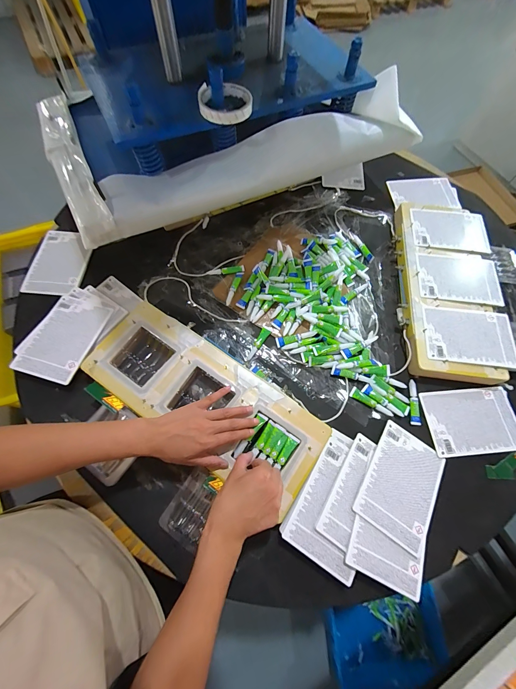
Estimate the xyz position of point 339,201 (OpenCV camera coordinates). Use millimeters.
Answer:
(207, -364, 714)

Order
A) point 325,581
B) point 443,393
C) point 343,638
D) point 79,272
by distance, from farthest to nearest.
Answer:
1. point 343,638
2. point 79,272
3. point 443,393
4. point 325,581

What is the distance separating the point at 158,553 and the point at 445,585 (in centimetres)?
121.4

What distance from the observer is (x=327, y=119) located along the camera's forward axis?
53.3 cm

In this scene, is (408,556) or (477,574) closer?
(408,556)

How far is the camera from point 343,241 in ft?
2.171

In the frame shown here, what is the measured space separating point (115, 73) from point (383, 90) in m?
0.501

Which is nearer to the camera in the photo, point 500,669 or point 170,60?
point 500,669

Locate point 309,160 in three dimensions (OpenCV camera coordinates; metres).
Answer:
(0.099, -0.350, 0.534)

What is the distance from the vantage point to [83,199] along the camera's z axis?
0.468 m

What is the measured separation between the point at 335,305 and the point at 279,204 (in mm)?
318

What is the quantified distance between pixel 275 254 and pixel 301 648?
1265 mm

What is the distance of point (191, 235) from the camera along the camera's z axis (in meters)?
0.656

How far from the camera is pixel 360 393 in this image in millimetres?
527

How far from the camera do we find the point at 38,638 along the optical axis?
0.682 feet

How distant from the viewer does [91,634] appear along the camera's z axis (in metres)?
0.247

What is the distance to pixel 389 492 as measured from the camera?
1.467ft

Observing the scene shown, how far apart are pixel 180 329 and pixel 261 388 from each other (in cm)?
19.1

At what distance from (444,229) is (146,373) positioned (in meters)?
0.717

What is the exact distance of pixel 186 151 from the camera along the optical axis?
49.6 cm

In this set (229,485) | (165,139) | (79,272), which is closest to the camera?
(229,485)

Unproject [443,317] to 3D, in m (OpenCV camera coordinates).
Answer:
(0.368, -0.054, 0.555)
